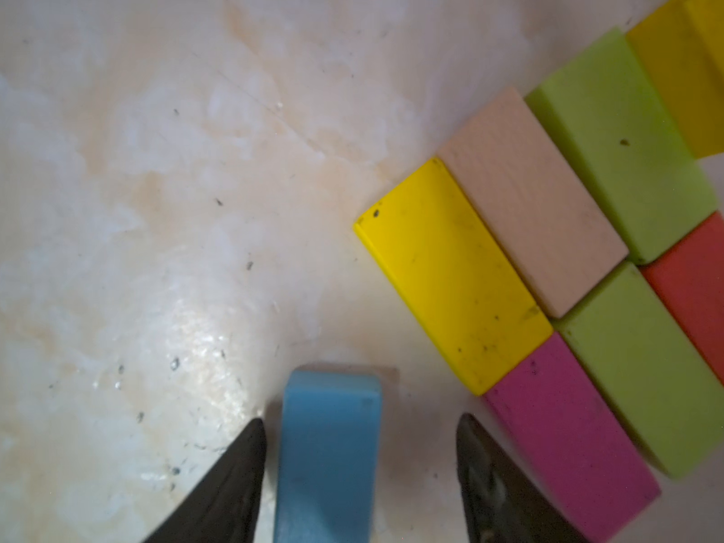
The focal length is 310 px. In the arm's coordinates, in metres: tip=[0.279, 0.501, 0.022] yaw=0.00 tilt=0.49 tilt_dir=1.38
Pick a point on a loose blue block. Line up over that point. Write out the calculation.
Loose blue block: at (326, 469)
Going straight down, the gripper lands at: (355, 441)
Error right in the picture ≈ -0.009 m
Error up in the picture ≈ -0.002 m
Picture right, in the arm's axes = (cos(yaw), sin(yaw)) = (cos(0.00), sin(0.00)) = (1.000, 0.000)
Picture up, in the arm's axes = (-sin(yaw), cos(yaw)) = (0.000, 1.000)
Move = error right × picture right + error up × picture up = -0.009 × (1.000, 0.000) + (-0.002) × (0.000, 1.000) = (-0.009, -0.002) m
New position = tip + move = (0.279, 0.501) + (-0.009, -0.002) = (0.270, 0.499) m
Length of the move = √((-0.009)² + (-0.002)²) = 0.009 m
Lined up to begin with (within 0.02 m)? 0.009 < 0.02, so yes
